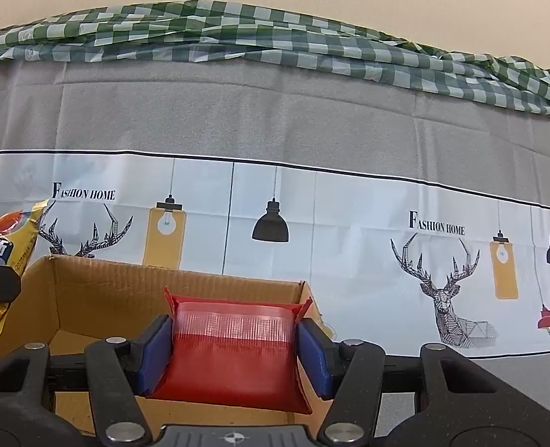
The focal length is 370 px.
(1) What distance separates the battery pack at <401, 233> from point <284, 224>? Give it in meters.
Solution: Not in this picture
(2) Is there a red snack pack in this image?
Solution: Yes
(3) Give the depth of the green checked cloth at <239, 34> relative to the camera. Give it in meters.
Solution: Roughly 0.573 m
(4) Locate a printed cloth with one point.
Solution: <339, 212>
